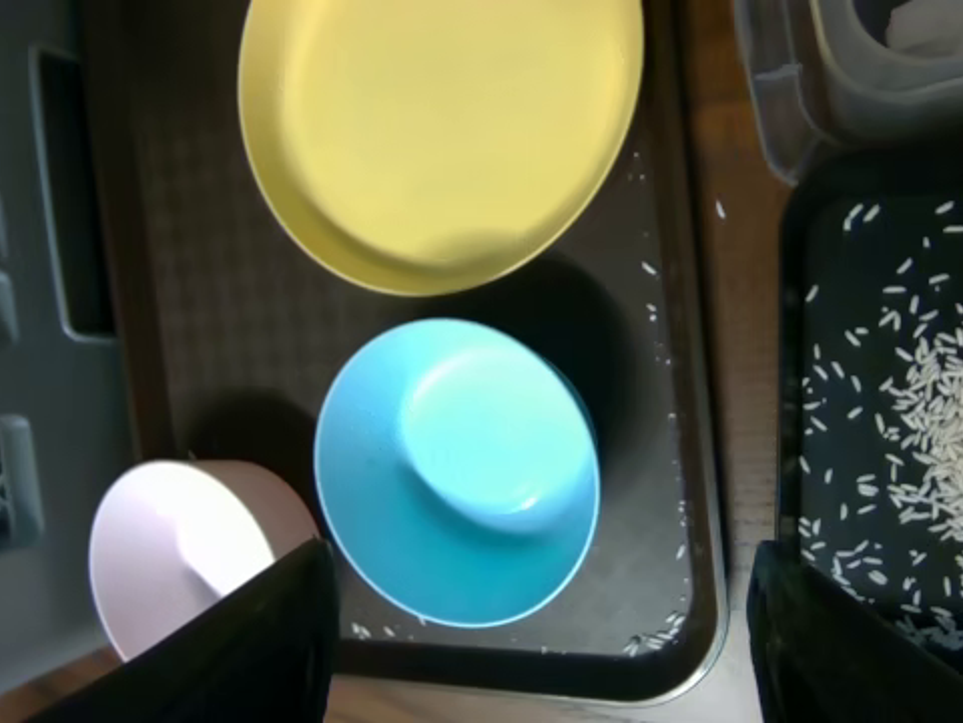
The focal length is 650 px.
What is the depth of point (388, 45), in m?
0.284
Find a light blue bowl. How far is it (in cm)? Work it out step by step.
Location: (454, 442)
Edge pixels: (457, 322), (457, 625)
Span in pixels = 625 - 322 = 303 px
Actual span: about 12.4 cm
Depth = focal length * actual span / span in pixels = 650 * 12.4 / 303 = 26.6 cm
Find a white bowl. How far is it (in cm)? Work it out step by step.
Location: (201, 521)
Edge pixels: (93, 590), (267, 472)
Span in pixels = sqrt((267 - 93)^2 + (590 - 472)^2) = 210 px
Actual span: about 10.6 cm
Depth = focal length * actual span / span in pixels = 650 * 10.6 / 210 = 32.8 cm
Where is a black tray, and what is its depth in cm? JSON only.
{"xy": [245, 324], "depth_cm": 32.9}
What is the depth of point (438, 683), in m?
0.309
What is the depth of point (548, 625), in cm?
28.9
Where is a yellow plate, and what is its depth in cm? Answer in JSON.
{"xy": [436, 111], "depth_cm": 28.1}
